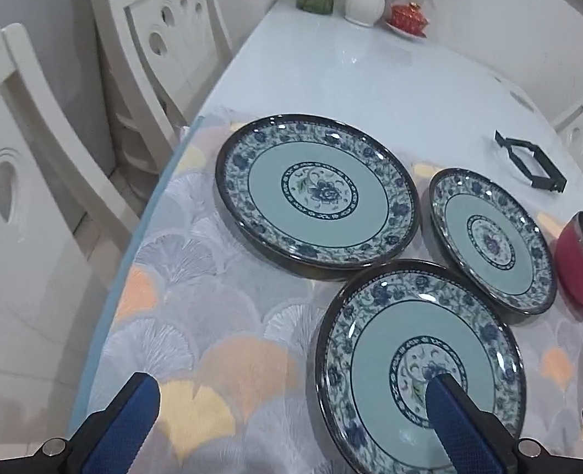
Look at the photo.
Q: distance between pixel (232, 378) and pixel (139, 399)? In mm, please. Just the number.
98

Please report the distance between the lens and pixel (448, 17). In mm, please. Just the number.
727

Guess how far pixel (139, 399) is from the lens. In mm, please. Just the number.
90

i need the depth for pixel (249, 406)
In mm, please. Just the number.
174

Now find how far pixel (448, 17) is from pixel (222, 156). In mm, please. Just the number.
877

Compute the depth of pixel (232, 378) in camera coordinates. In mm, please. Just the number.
181

